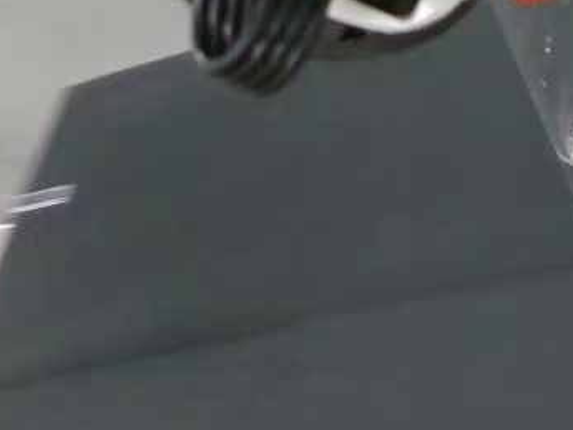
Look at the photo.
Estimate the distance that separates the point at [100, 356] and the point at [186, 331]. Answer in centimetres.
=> My estimate is 5.5 cm.
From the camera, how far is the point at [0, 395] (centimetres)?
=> Around 60.1 cm.
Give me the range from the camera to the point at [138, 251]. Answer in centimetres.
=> Its depth is about 65.9 cm.
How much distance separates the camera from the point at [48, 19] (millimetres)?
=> Close to 1480 mm.
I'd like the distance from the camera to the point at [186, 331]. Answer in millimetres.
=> Roughly 584 mm.
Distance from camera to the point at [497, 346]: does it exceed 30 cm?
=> yes
